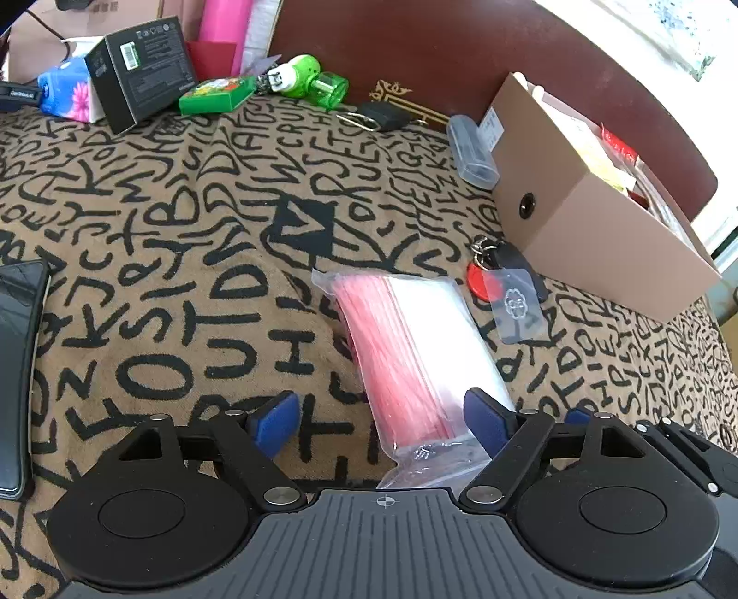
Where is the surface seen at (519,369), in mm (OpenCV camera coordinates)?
(94, 39, 224)

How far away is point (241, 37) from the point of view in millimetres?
298

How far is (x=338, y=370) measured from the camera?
0.18 meters

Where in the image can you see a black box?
[139,69]

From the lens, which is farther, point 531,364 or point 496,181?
point 496,181

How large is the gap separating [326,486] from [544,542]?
0.381ft

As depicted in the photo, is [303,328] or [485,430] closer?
[485,430]

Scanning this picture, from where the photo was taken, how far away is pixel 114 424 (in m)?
0.12

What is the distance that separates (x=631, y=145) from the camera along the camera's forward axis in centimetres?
41.5

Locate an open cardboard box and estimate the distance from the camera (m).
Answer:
[600,231], 0.254 m

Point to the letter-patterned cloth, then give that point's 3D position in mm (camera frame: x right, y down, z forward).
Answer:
[162,258], at (-135, -33, 177)

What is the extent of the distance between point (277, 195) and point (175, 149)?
0.11 metres

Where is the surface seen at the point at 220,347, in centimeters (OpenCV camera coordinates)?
(-8.3, 1.8, 16.1)

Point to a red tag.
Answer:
(478,283)

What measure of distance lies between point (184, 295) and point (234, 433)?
0.405 ft

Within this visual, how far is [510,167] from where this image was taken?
32.8cm

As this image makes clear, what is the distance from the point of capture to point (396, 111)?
0.38 m

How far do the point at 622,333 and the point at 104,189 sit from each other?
501 millimetres

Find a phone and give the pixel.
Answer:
(19,369)

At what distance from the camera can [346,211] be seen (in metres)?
0.25

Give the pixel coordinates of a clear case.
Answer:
(473,152)

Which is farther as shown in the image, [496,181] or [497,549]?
[496,181]

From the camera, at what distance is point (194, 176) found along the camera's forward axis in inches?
8.67
